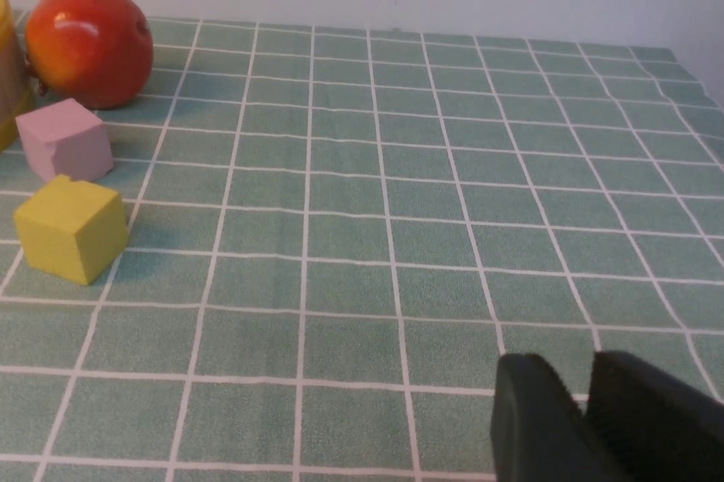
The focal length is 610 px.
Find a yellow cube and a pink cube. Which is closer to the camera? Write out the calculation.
Yellow cube: pixel (71, 228), depth ≈ 27.8 cm
Pink cube: pixel (63, 140), depth ≈ 33.2 cm
Depths: 27.8 < 33.2
Closer: yellow cube
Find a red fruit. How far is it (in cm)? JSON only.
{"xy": [88, 49], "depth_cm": 37.1}
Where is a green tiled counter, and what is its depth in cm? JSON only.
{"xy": [393, 200], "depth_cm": 36.8}
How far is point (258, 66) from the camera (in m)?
0.480
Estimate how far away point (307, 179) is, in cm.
37.8
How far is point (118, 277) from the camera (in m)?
0.306
